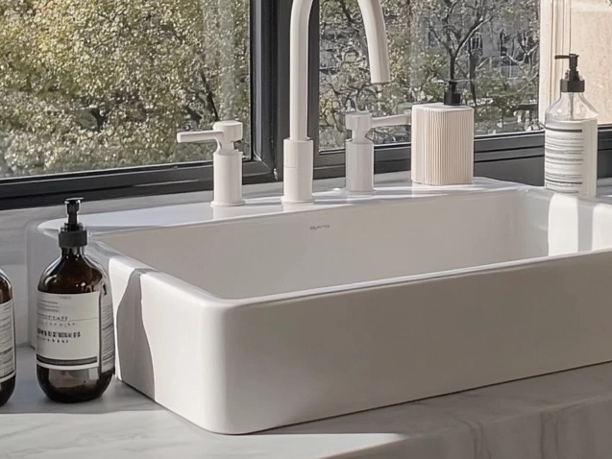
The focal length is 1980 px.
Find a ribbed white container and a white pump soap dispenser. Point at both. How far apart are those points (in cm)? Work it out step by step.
Ribbed white container: at (443, 144), depth ≈ 249.4 cm
White pump soap dispenser: at (570, 137), depth ≈ 253.1 cm
Difference in the image plane ≈ 16.5 cm
Depth difference = 253.1 - 249.4 = 3.7 cm
Total distance = sqrt(difference in the image plane^2 + depth difference^2) = sqrt(16.5^2 + 3.7^2) = 16.9 cm
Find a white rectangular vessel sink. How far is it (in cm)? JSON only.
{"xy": [402, 299], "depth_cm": 196.3}
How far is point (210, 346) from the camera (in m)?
1.894
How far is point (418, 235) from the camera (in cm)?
242.2
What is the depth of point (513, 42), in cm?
281.7
